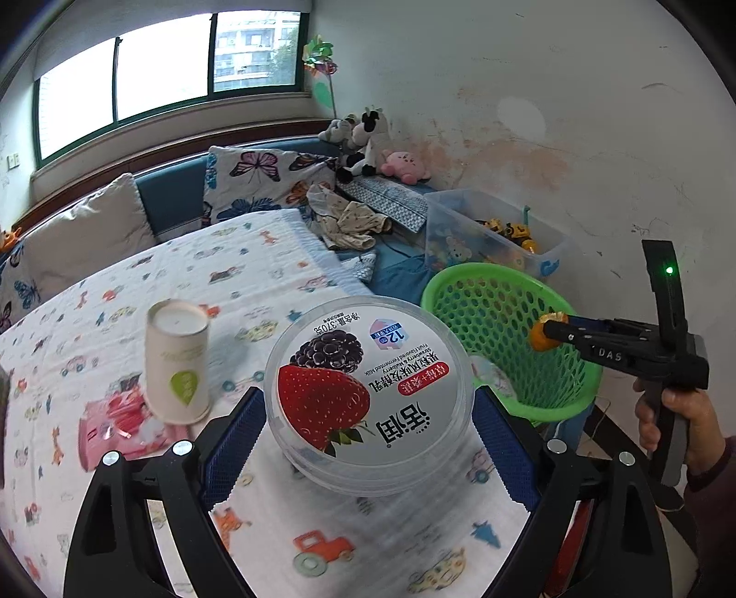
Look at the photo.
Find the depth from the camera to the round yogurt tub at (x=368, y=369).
11.1 cm.

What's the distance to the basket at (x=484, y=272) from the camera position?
41.6 cm.

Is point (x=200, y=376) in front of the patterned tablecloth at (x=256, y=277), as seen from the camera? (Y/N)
Y.

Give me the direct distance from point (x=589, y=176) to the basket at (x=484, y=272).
63.8 cm.

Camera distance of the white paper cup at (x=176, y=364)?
17.3 cm.

